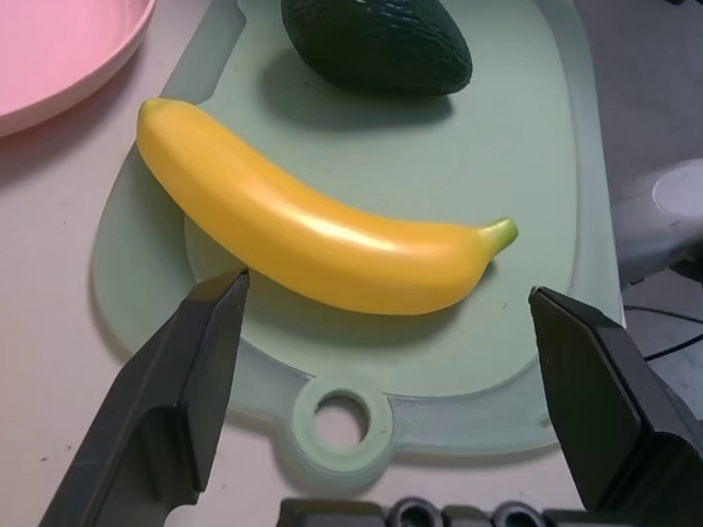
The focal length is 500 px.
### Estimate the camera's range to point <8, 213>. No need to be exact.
about 20 cm

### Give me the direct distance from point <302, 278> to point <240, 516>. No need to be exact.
about 8 cm

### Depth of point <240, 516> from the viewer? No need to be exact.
about 15 cm

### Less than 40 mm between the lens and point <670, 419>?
no

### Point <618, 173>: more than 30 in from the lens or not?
yes

